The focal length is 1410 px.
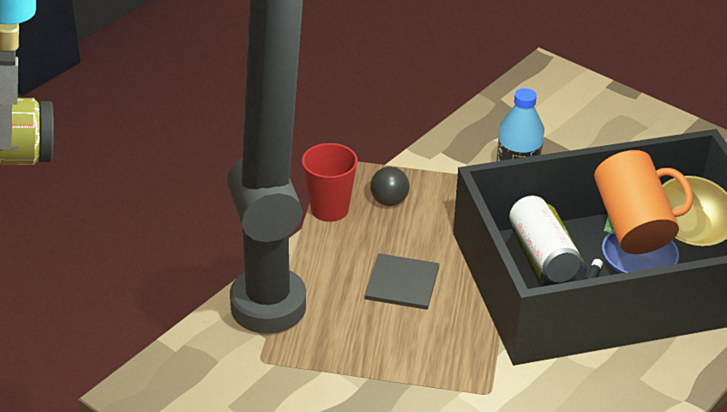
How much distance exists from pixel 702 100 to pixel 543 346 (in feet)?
5.521

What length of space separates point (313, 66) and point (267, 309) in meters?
1.646

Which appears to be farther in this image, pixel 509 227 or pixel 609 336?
pixel 509 227

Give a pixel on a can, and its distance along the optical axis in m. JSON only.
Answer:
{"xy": [545, 239], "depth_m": 1.784}

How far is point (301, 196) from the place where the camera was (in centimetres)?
301.2

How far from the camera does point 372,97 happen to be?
10.803 feet

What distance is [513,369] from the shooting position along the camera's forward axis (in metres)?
1.783

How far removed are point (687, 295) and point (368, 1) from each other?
1977mm

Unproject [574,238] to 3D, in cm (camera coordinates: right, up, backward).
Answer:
(29.6, -4.5, -197.1)

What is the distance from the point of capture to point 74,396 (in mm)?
2568

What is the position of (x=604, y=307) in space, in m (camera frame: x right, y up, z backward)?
(0.302, -0.127, -1.759)

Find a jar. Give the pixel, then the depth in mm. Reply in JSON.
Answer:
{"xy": [30, 133], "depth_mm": 1533}

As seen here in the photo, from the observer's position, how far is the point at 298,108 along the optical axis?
325.4cm

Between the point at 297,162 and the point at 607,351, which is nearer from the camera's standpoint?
the point at 607,351

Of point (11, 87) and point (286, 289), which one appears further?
point (286, 289)

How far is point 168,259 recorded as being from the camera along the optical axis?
2.854m

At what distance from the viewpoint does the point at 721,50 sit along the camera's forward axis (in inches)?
136.52

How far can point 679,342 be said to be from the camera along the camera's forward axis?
5.982 ft

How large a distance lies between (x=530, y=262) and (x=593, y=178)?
168 millimetres
